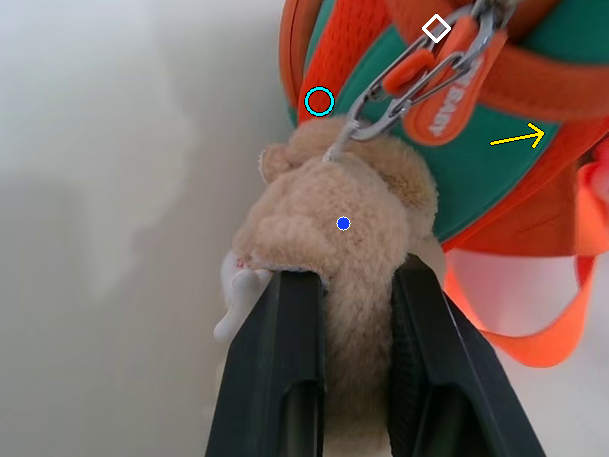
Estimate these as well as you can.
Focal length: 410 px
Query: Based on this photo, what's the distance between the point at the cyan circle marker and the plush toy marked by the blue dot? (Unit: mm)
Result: 47 millimeters
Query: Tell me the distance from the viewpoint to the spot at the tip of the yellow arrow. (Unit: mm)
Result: 80 millimeters
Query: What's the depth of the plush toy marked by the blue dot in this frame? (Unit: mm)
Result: 75 millimeters
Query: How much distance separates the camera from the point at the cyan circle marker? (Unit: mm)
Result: 109 millimeters
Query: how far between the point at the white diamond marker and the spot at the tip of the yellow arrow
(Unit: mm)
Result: 30 millimeters
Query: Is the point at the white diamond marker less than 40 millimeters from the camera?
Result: no
